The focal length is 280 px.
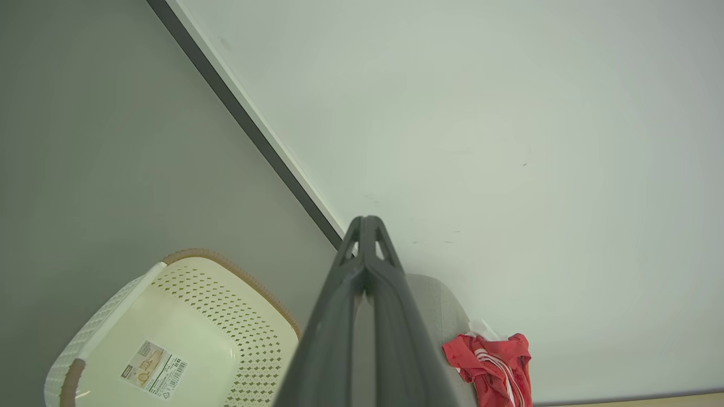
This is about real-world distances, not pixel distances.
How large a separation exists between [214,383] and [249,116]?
55.6 cm

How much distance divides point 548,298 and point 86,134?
1220 millimetres

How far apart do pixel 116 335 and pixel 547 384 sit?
5.422 ft

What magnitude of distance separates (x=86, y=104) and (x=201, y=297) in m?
0.352

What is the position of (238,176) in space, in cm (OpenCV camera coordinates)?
(-29.3, -8.9, 63.9)

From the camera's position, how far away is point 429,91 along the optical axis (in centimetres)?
56.5

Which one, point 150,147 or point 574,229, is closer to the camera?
point 150,147

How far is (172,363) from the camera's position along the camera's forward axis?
420 mm

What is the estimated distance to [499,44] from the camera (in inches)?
19.67

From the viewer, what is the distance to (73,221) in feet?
1.168

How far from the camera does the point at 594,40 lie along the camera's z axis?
0.471 meters

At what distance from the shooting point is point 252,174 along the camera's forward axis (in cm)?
67.8

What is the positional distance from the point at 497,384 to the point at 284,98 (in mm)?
769

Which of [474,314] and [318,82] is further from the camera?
[474,314]

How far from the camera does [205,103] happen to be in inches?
23.74

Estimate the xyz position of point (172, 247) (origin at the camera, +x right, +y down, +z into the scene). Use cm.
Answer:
(-33.4, 5.8, 46.8)

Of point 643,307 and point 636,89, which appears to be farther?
point 643,307

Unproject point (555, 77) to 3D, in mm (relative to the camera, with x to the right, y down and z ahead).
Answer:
(372, -268, 518)

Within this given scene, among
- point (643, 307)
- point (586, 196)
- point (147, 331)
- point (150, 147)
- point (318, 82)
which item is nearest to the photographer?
point (147, 331)

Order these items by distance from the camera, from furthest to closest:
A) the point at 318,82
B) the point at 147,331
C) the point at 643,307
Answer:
the point at 643,307
the point at 318,82
the point at 147,331

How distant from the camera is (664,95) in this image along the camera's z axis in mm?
496

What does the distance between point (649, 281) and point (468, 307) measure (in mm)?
532

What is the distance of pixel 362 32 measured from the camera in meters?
0.516
